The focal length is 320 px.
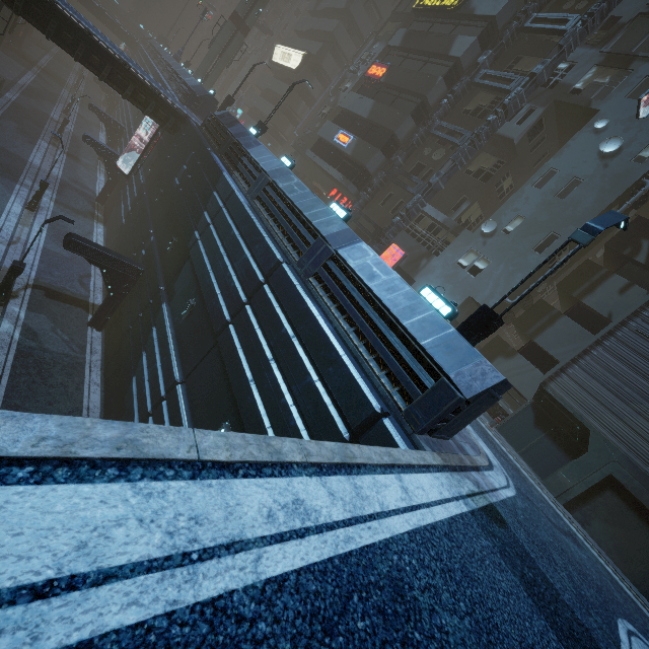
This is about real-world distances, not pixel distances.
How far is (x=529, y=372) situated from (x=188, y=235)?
62.5ft

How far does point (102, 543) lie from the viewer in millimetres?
1653

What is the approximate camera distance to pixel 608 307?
16.3 m

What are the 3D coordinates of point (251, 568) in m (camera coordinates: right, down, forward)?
(-0.47, 1.59, 2.11)

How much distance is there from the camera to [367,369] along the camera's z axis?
7.64 meters

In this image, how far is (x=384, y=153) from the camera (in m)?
24.8

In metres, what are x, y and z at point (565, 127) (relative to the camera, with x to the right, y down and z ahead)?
(15.70, -12.86, 21.16)

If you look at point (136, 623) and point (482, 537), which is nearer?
point (136, 623)

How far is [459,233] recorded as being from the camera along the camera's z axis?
21.0m

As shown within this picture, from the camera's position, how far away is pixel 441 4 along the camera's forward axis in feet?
80.6

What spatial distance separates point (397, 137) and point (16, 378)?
1048 inches

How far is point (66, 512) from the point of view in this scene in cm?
165

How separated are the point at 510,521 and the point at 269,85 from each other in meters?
55.2

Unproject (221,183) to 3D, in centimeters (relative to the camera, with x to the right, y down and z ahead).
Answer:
(-487, -669, 1535)

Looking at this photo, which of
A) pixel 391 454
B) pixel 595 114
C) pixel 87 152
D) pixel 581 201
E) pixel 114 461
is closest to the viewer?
pixel 114 461

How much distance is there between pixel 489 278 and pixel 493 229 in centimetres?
317

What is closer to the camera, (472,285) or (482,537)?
(482,537)

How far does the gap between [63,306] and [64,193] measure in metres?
15.1

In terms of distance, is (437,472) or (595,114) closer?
(437,472)

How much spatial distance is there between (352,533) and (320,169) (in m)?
32.1

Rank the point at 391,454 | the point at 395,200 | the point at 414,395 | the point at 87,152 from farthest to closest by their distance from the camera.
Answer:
the point at 87,152 → the point at 395,200 → the point at 414,395 → the point at 391,454

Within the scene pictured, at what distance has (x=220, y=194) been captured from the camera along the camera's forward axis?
15008 millimetres

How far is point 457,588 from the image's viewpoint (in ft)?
11.8
